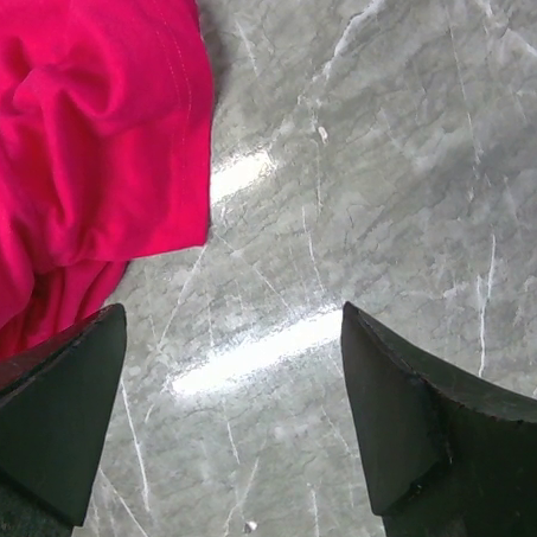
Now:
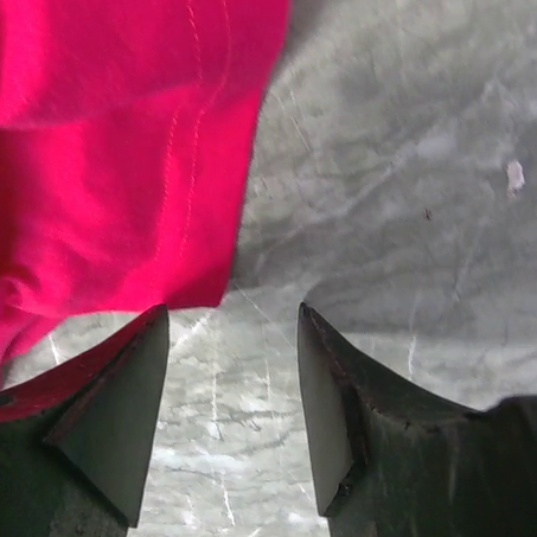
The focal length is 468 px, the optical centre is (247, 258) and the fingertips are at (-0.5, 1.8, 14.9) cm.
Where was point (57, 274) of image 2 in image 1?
[119, 227]
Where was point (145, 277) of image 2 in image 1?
[163, 230]
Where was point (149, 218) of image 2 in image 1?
[164, 191]
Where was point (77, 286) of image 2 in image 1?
[129, 236]
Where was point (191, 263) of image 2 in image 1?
[186, 219]
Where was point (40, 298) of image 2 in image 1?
[109, 244]
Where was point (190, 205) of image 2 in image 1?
[184, 182]
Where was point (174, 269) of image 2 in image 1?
[178, 223]
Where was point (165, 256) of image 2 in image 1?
[173, 215]
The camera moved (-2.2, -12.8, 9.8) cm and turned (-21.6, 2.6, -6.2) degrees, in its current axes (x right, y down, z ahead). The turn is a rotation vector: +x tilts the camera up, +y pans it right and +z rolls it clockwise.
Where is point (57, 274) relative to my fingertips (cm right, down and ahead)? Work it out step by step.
In image 1: (119, 227)
Lens distortion: small
With the camera's turn undone = (119, 227) rotated by (21.6, -2.6, 6.2) degrees = (95, 17)
Parallax in y = 17 − 274 = -257 px
Pixels from centre = 17 − 258 = -241 px
Depth = (focal length × move down − pixels from centre × move ahead) ÷ parallax = (468 × (-12.8) − (-241) × 9.8) ÷ (-257) = (-5990.4 − (-2361.8)) ÷ (-257) = -3628.6 ÷ (-257) = 14.1 cm
Right of the camera = (x − centre x) × depth ÷ focal length = (57 − 247) × 14.1 ÷ 468 = -5.7 cm
Down from the camera = (y − centre y) × depth ÷ focal length = (274 − 258) × 14.1 ÷ 468 = 0.5 cm
Offset = (right, down, depth) − fingertips = (-5.7, 0.5, 14.1) − (-0.5, 1.8, 14.9) = (-5.2, -1.3, -0.8) cm
Would closing now pinch that exact spot? no
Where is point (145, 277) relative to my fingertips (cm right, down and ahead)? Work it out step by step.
In image 1: (163, 230)
Lens distortion: small
With the camera's turn undone = (163, 230) rotated by (21.6, -2.6, 6.2) degrees = (145, 27)
Parallax in y = 27 − 277 = -250 px
Pixels from centre = 27 − 258 = -231 px
Depth = (focal length × move down − pixels from centre × move ahead) ÷ parallax = (468 × (-12.8) − (-231) × 9.8) ÷ (-250) = (-5990.4 − (-2263.8)) ÷ (-250) = -3726.6 ÷ (-250) = 14.9 cm
Right of the camera = (x − centre x) × depth ÷ focal length = (145 − 247) × 14.9 ÷ 468 = -3.2 cm
Down from the camera = (y − centre y) × depth ÷ focal length = (277 − 258) × 14.9 ÷ 468 = 0.6 cm
Offset = (right, down, depth) − fingertips = (-3.2, 0.6, 14.9) − (-0.5, 1.8, 14.9) = (-2.7, -1.2, 0.0) cm
Would closing now pinch that exact spot? maybe
